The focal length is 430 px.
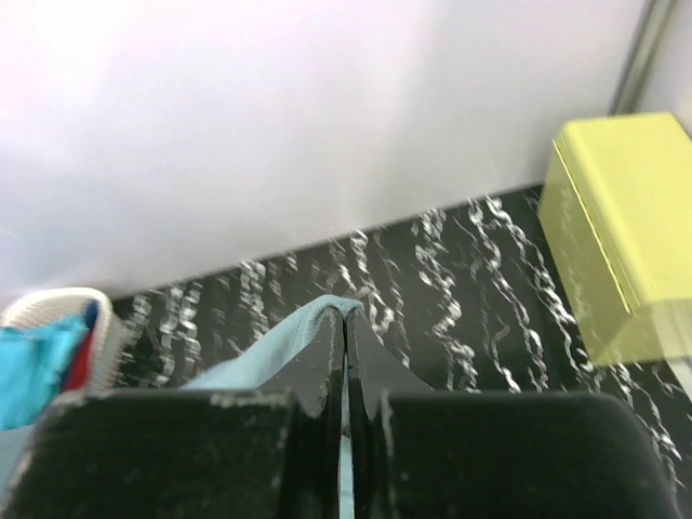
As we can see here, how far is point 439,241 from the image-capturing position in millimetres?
754

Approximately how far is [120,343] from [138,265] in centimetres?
14.8

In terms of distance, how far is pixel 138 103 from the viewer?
20.49 inches

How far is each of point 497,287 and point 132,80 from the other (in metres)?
0.588

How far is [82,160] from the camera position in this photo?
0.575 m

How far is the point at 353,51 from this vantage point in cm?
51.2

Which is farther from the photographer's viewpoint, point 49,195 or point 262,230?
point 262,230

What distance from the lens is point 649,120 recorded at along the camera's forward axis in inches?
21.68

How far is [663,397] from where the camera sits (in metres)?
0.550

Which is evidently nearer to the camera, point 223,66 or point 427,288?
point 223,66

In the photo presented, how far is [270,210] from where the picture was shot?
71.9cm

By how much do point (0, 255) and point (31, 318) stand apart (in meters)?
0.150

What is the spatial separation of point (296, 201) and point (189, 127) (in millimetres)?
211

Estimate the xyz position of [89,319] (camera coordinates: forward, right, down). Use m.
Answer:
(0.712, -0.443, 0.094)

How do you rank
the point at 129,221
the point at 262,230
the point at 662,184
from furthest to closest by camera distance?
the point at 262,230, the point at 129,221, the point at 662,184

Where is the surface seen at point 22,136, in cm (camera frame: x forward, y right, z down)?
(53.1, -41.6, -16.2)

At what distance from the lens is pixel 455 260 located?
728 mm
